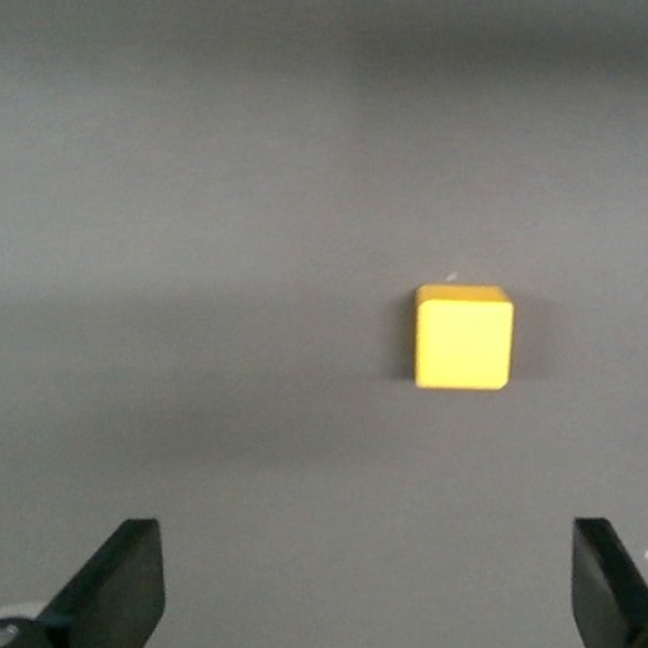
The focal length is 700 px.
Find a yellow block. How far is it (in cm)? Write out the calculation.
Position in the image: (464, 321)
Endpoints: (465, 286), (465, 388)
Span in pixels = 388 - 286 = 102 px
True span ≈ 5.9 cm
Depth = focal length * true span / span in pixels = 700 * 5.9 / 102 = 40.5 cm
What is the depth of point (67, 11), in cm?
40.2
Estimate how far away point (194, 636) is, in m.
0.481
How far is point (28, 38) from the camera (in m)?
0.405
